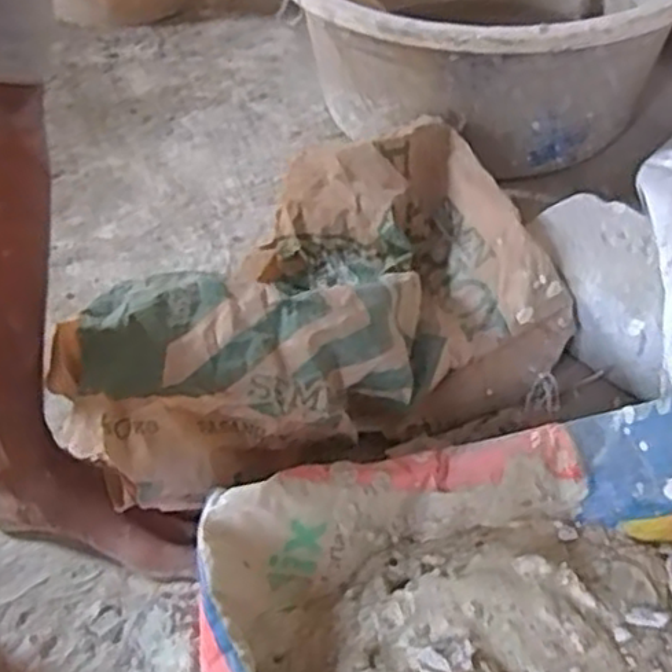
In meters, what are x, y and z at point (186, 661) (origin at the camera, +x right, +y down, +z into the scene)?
(-0.106, 0.232, 0.604)

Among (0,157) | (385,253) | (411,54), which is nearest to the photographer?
(0,157)

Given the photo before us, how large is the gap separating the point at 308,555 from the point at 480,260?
35.2cm

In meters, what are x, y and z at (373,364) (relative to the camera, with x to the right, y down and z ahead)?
(0.030, 0.024, 0.694)

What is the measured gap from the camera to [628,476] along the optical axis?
62.6 centimetres

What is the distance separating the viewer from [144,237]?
1018 millimetres

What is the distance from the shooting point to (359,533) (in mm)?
621

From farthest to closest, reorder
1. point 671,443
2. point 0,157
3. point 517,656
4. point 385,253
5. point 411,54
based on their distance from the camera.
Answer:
point 411,54
point 385,253
point 671,443
point 517,656
point 0,157

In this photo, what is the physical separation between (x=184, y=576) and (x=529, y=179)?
0.660 meters

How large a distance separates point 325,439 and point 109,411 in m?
0.184

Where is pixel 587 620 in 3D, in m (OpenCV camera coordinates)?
(0.168, 0.190, 0.566)

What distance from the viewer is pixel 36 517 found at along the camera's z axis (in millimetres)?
694

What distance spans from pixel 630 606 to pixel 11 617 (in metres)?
0.475

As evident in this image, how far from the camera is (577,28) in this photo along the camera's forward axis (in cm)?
87.1

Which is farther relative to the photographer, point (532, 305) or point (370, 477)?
point (532, 305)

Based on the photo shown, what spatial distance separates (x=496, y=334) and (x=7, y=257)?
0.424 metres

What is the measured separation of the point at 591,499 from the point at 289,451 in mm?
245

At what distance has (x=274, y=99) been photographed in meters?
1.233

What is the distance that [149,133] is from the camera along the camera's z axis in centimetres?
119.5

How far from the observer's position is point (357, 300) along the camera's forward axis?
693 millimetres

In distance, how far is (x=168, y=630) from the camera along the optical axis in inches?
24.94

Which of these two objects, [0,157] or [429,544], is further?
[429,544]

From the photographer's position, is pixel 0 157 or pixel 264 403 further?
pixel 264 403
